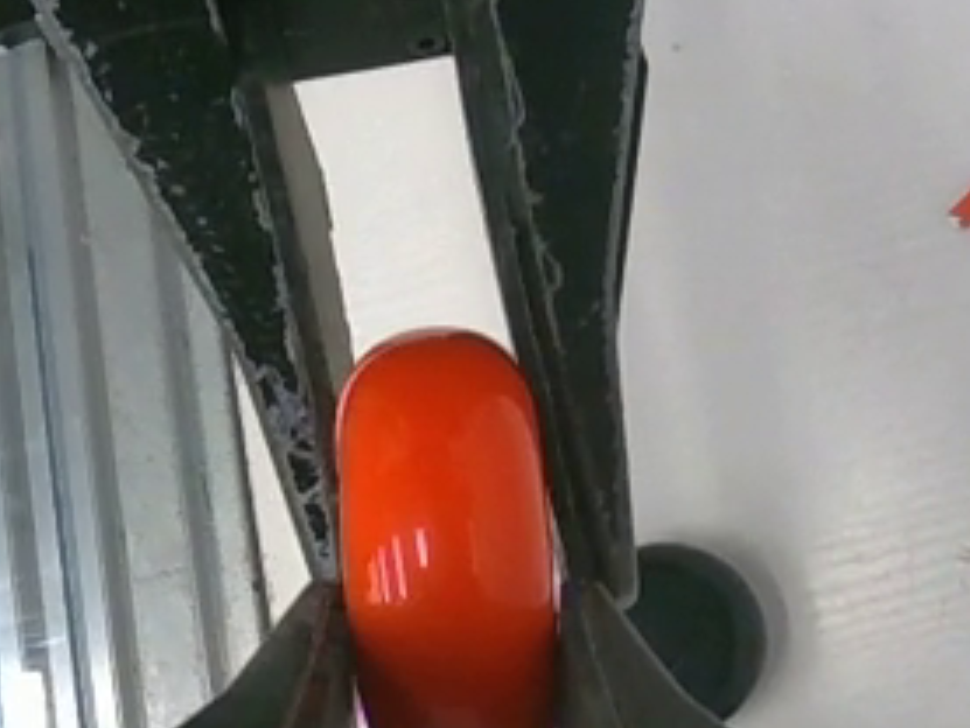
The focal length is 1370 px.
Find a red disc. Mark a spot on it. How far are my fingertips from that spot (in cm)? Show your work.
Where the fingertips would meet: pixel (461, 608), depth ≈ 14.9 cm
Red disc: pixel (442, 481), depth ≈ 13.0 cm
Forward = object depth - fingertip depth = 13.0 - 14.9 = -1.9 cm
Right of the fingertips ≈ -0.2 cm
Down from the fingertips ≈ -1.4 cm
Straight-line distance = √(forward² + right² + down²) = √((-1.9)² + (-0.2)² + (-1.4)²) = 2.4 cm
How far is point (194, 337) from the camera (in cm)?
41.6
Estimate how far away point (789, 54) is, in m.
0.37
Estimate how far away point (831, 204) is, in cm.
36.0
